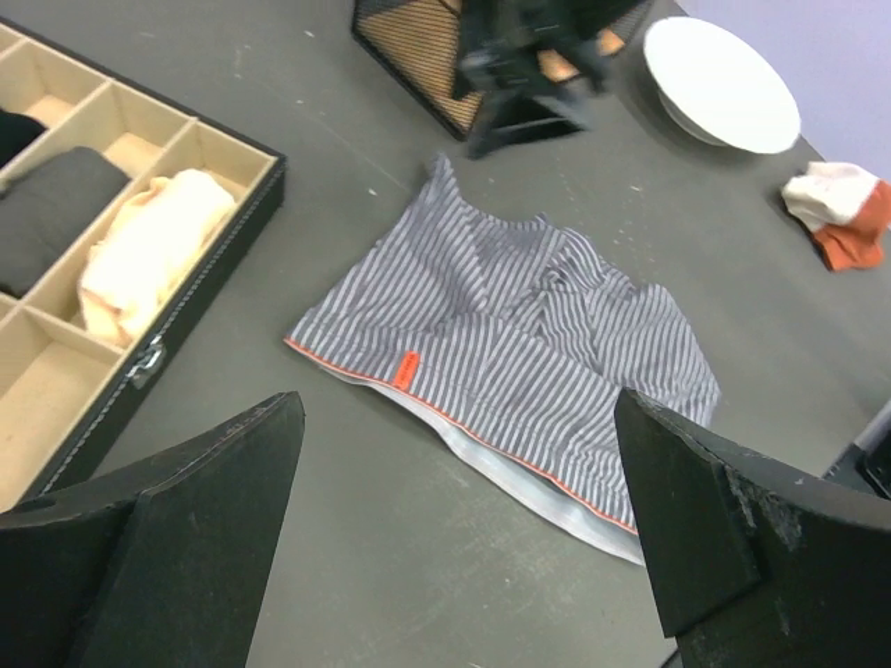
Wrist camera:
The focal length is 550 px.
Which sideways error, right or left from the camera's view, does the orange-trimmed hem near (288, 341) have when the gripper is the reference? Left.
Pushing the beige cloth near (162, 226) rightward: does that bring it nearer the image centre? Yes.
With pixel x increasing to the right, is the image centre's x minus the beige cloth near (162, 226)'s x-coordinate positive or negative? Positive.
